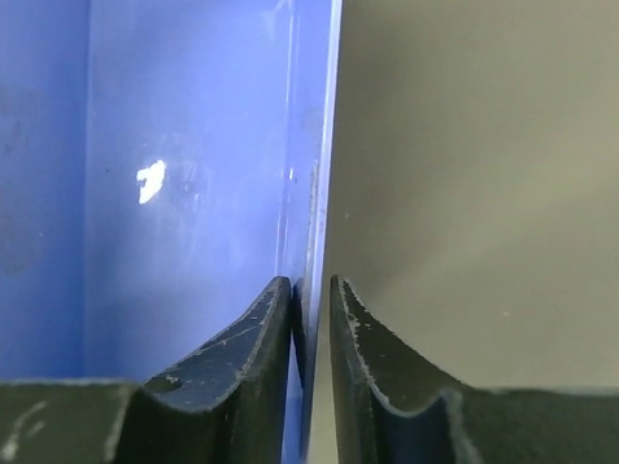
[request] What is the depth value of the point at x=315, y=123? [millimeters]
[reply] Roughly 125 millimeters
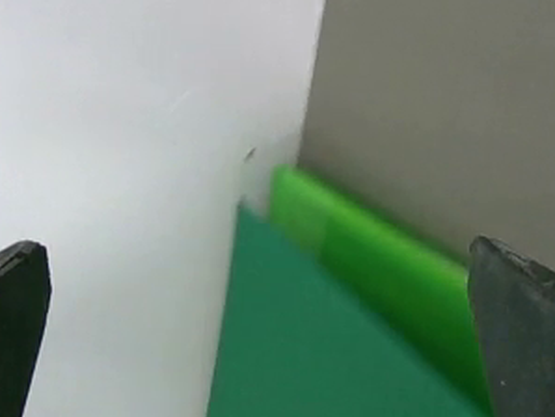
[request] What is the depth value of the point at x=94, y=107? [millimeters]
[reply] Roughly 366 millimeters
